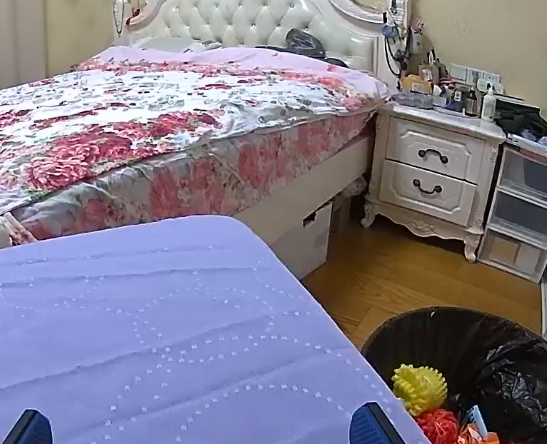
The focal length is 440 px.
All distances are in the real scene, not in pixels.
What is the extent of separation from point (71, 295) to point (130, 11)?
2866 mm

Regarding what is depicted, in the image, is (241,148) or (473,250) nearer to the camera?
(241,148)

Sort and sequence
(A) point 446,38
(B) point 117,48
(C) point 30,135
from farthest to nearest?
(B) point 117,48 > (A) point 446,38 > (C) point 30,135

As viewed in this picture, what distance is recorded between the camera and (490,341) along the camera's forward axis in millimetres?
462

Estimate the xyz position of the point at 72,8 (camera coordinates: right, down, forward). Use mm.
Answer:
(-1439, -1731, 2851)

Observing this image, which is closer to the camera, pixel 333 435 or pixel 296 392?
pixel 333 435

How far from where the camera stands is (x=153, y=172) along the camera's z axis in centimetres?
75.0

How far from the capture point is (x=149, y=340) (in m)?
0.286

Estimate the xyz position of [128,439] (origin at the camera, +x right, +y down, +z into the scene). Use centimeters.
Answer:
(-7.8, 11.8, 20.9)

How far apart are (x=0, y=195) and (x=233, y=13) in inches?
81.00

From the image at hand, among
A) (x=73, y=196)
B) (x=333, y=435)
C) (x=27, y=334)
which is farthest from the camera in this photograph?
(x=73, y=196)

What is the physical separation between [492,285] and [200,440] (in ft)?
5.468

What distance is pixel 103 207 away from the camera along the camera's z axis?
659mm

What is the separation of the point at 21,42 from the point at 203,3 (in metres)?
1.370

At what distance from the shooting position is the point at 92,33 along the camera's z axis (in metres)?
2.868

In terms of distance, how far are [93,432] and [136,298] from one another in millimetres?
134

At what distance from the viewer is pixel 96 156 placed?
2.266 feet

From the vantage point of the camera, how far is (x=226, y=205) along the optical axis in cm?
98.2

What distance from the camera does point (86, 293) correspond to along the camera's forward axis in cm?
33.1

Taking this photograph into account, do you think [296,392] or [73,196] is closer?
[296,392]

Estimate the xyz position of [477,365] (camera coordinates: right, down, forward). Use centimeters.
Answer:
(25.0, 15.7, 46.5)

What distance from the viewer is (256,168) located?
1055 mm

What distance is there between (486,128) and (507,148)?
0.116m
